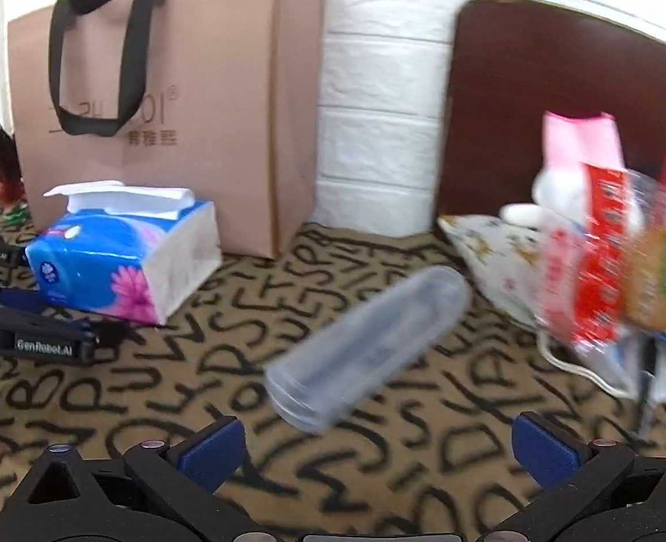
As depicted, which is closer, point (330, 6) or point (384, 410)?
point (384, 410)

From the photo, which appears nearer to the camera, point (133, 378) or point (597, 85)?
point (133, 378)

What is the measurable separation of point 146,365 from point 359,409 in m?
0.138

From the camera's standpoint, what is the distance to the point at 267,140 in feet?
0.995

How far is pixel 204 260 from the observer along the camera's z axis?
0.330 metres

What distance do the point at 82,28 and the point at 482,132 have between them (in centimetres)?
37.2

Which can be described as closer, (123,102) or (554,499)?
(554,499)

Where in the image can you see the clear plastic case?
(368, 347)

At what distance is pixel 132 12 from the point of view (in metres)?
0.264

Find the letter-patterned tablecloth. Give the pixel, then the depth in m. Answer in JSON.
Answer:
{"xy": [225, 368], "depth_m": 0.252}

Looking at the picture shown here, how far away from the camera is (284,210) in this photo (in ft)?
1.157

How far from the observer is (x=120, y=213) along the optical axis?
0.296 metres

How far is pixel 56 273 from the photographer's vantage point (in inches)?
10.98

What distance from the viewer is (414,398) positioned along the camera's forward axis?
0.234 meters

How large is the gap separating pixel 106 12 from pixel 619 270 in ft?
1.374

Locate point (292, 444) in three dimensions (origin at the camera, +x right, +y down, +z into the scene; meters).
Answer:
(-0.022, 0.089, 0.207)

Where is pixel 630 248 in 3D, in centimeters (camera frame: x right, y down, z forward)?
(17.2, -1.8, 20.6)

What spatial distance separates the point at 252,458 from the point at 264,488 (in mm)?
19

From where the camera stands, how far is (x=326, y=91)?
15.40 inches
